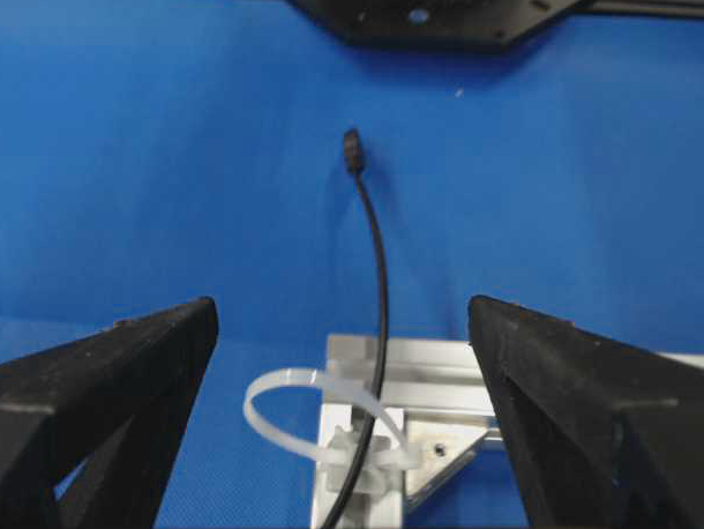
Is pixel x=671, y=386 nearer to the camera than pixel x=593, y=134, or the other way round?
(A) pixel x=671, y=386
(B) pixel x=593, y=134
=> A
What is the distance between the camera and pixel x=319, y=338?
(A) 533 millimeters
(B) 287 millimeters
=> B
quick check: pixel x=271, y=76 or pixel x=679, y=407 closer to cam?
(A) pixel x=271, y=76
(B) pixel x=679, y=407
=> B
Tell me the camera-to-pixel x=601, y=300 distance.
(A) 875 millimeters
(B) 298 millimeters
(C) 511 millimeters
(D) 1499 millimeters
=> B
